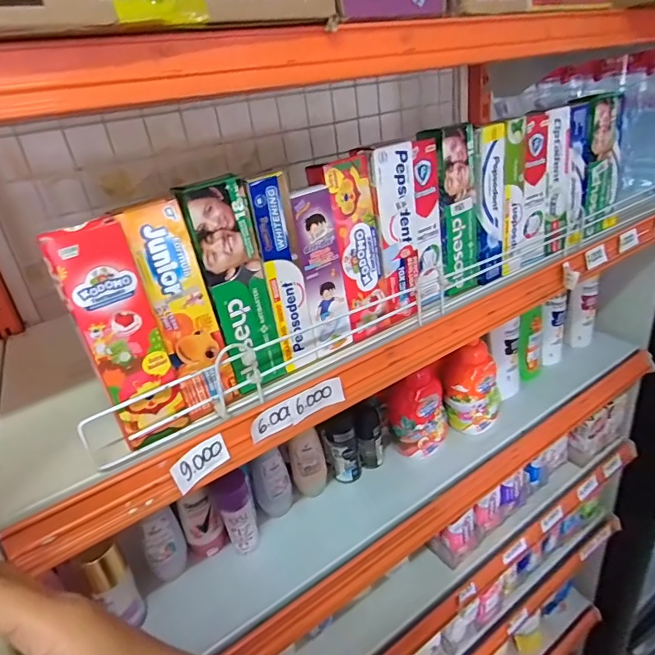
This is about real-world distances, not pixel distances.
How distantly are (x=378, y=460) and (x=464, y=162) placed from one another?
0.392m

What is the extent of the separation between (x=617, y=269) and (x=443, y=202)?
19.50 inches

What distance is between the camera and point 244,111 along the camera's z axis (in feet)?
2.052

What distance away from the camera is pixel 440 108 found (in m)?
0.858

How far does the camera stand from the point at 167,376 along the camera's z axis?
0.311m

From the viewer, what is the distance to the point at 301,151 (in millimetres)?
706

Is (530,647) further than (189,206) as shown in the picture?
Yes

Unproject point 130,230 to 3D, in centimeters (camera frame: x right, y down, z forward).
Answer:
(-12.9, -6.4, 27.6)

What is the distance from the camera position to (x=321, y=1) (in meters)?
0.255

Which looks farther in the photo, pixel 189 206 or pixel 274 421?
pixel 274 421

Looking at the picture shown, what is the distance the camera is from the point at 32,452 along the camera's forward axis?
0.336 m

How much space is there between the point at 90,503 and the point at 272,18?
33.1 cm

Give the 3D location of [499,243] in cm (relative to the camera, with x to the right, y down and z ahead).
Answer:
(18.7, -9.3, 47.9)

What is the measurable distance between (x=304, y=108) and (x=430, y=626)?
2.615 ft

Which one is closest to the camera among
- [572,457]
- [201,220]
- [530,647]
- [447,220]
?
[201,220]

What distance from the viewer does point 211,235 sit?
30.2 centimetres

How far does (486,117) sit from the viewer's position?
34.49 inches

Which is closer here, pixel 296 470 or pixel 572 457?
pixel 296 470

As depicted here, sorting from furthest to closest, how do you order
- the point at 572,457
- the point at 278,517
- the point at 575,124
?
the point at 572,457 → the point at 278,517 → the point at 575,124

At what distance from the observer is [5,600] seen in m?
0.191

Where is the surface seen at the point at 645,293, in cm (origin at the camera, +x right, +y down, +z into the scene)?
(54.3, -6.2, 77.0)

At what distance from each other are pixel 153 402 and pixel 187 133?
0.440m

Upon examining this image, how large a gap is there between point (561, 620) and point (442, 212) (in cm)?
118.9
